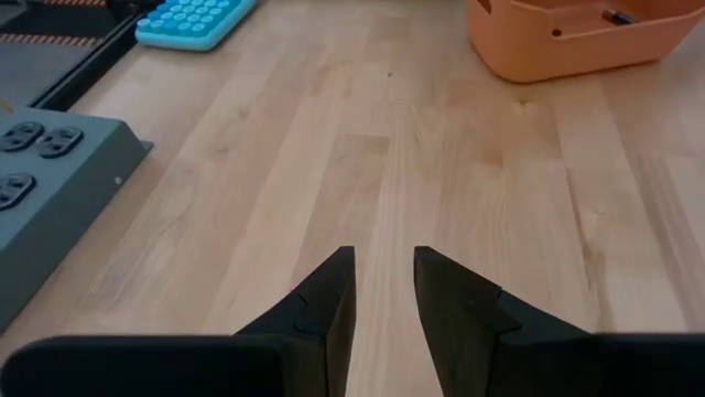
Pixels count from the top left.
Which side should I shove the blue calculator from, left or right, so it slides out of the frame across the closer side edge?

right

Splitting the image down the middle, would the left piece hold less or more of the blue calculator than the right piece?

more

